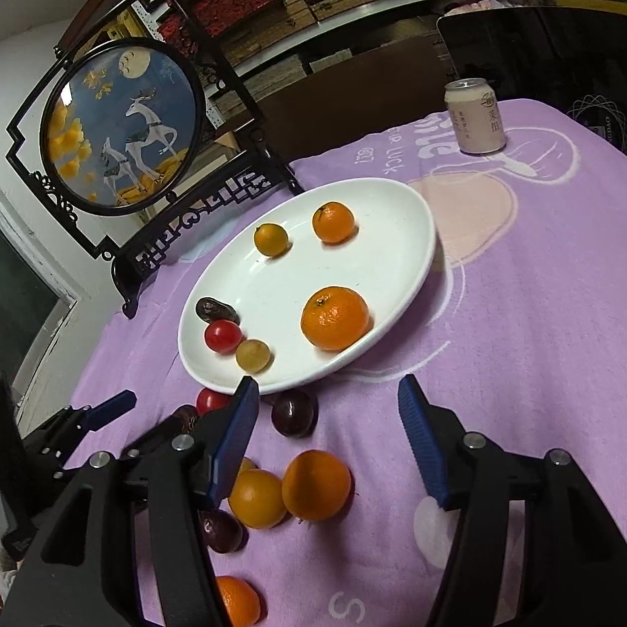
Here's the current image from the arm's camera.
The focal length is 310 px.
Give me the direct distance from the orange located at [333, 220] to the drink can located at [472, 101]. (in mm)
215 mm
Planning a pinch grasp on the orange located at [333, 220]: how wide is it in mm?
39 mm
